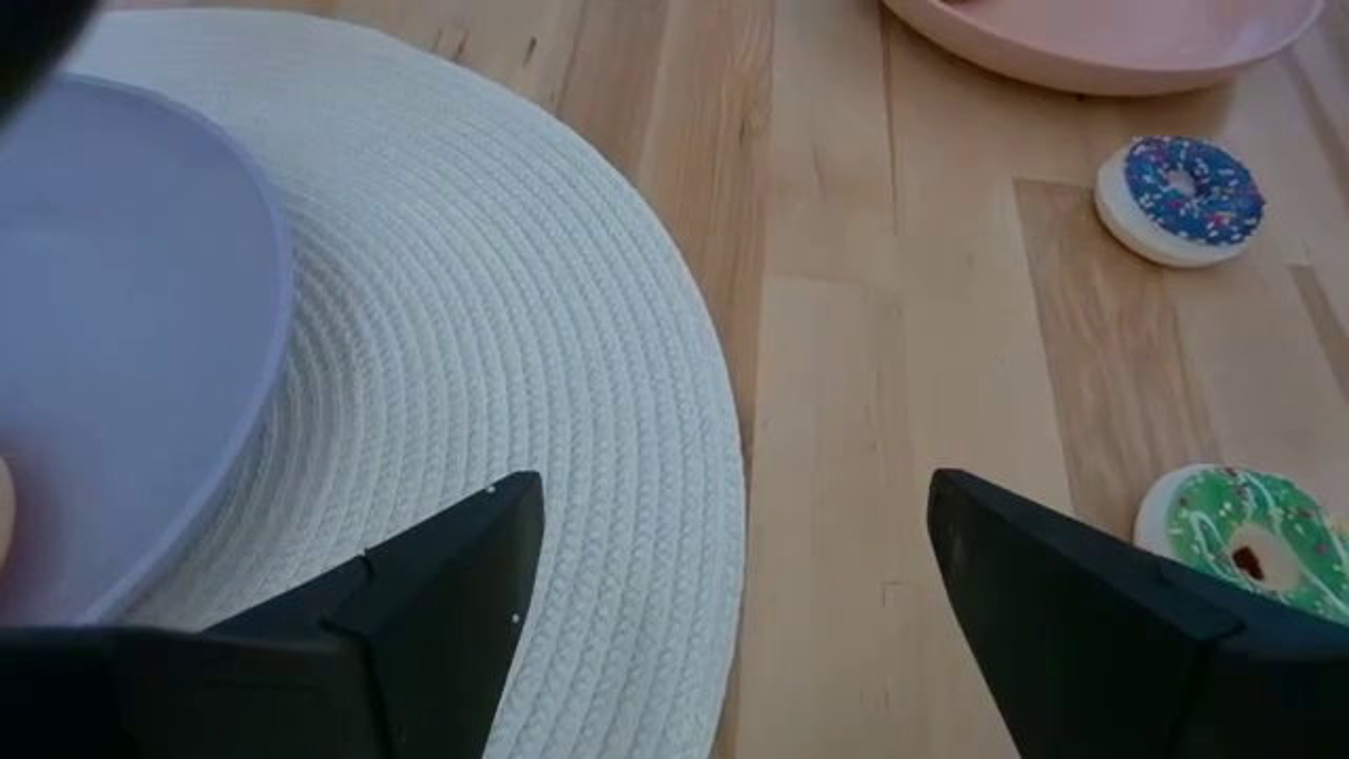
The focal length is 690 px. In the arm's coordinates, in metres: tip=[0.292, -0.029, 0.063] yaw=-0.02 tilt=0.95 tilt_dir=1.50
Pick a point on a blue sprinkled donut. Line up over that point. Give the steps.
Blue sprinkled donut: pixel (1191, 186)
Spot straight below the gripper: (707, 609)
Gap right in the picture ≈ 0.156 m
Gap up in the picture ≈ 0.129 m
Picture right, in the arm's axes = (cos(yaw), sin(yaw)) = (cos(-0.02), sin(-0.02)) = (1.000, -0.020)
Picture up, in the arm's axes = (-sin(yaw), cos(yaw)) = (0.020, 1.000)
Move = gap right × picture right + gap up × picture up = 0.156 × (1.000, -0.020) + 0.129 × (0.020, 1.000) = (0.159, 0.126) m
Target = tip + move = (0.292, -0.029) + (0.159, 0.126) = (0.451, 0.097) m
Distance to move = √(0.159² + 0.126²) = 0.203 m
Already lined up (within 0.02 m)? 0.203 ≥ 0.02, so no
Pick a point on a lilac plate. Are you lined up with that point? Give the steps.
Lilac plate: pixel (142, 224)
Spot straight below the gripper: (707, 609)
Gap right in the picture ≈ -0.165 m
Gap up in the picture ≈ 0.104 m
Picture right, in the arm's axes = (cos(yaw), sin(yaw)) = (cos(-0.02), sin(-0.02)) = (1.000, -0.020)
Picture up, in the arm's axes = (-sin(yaw), cos(yaw)) = (0.020, 1.000)
Move = gap right × picture right + gap up × picture up = -0.165 × (1.000, -0.020) + 0.104 × (0.020, 1.000) = (-0.163, 0.107) m
Target = tip + move = (0.292, -0.029) + (-0.163, 0.107) = (0.129, 0.078) m
Distance to move = √((-0.163)² + 0.107²) = 0.195 m
Lined up (within 0.02 m)? 0.195 ≥ 0.02, so no
